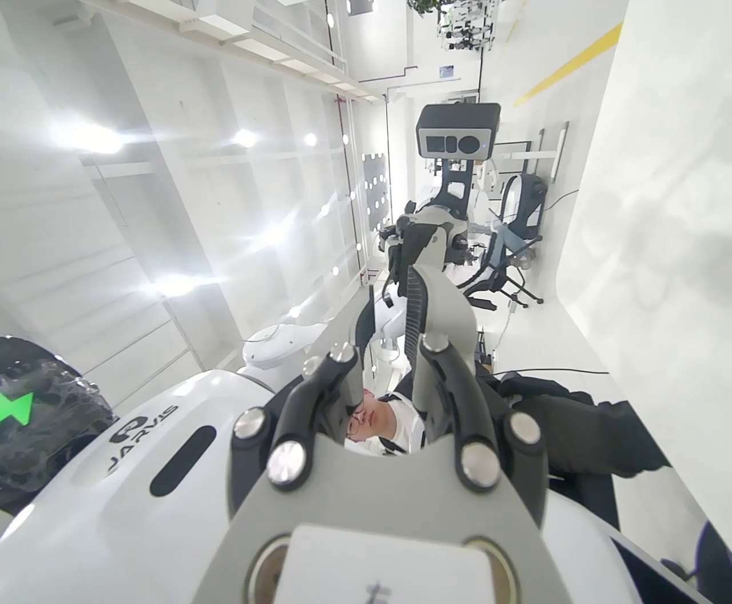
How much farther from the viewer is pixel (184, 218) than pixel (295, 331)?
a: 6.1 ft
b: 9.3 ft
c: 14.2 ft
b
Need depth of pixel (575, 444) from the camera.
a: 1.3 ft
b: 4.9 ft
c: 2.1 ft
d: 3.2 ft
c
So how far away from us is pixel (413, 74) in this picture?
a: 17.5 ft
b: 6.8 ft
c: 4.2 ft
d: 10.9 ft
a
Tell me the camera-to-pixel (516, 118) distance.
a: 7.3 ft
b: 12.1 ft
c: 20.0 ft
b
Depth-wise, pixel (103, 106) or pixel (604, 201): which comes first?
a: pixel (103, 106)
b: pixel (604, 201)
b
